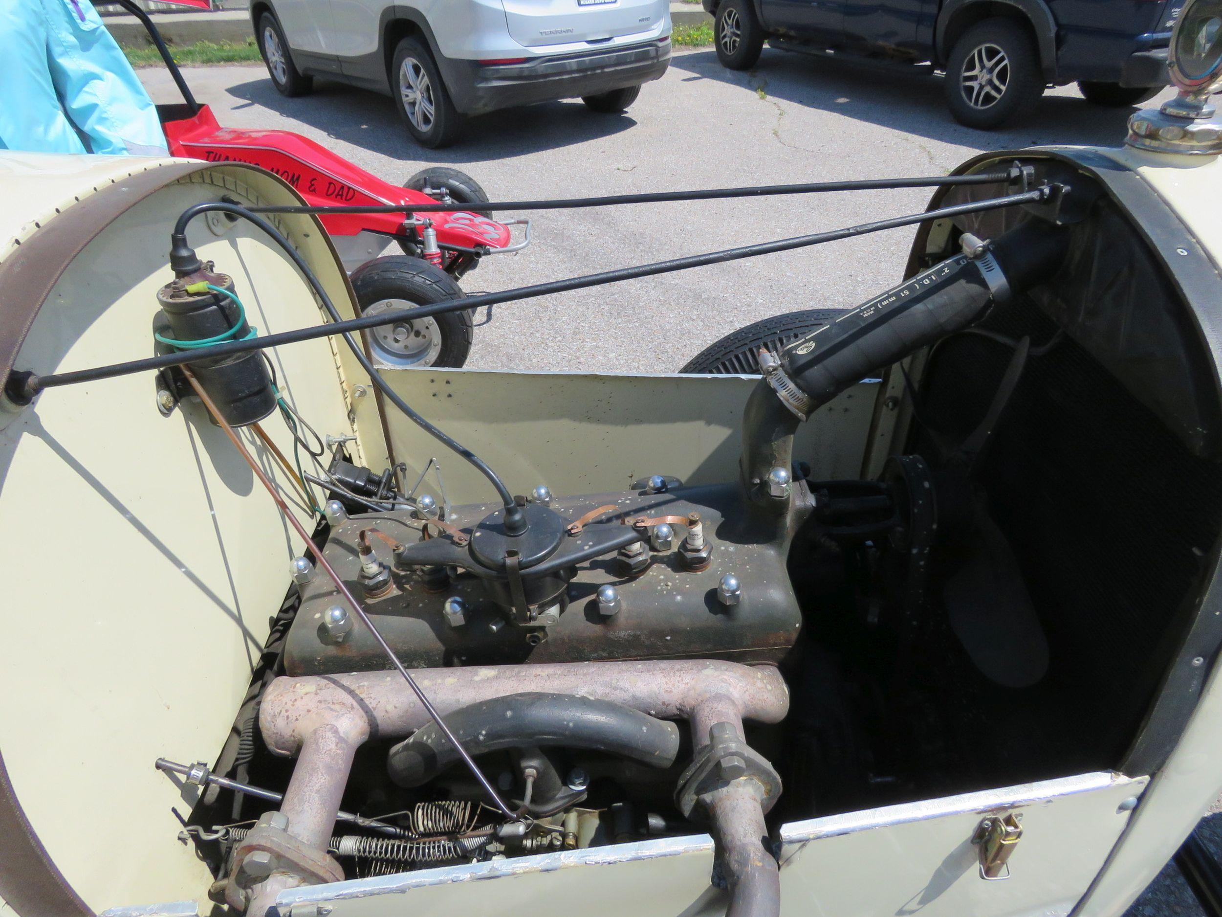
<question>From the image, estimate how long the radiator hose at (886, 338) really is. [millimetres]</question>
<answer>360</answer>
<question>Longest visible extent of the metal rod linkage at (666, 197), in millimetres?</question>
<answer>741</answer>
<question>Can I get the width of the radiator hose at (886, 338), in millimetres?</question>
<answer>62</answer>
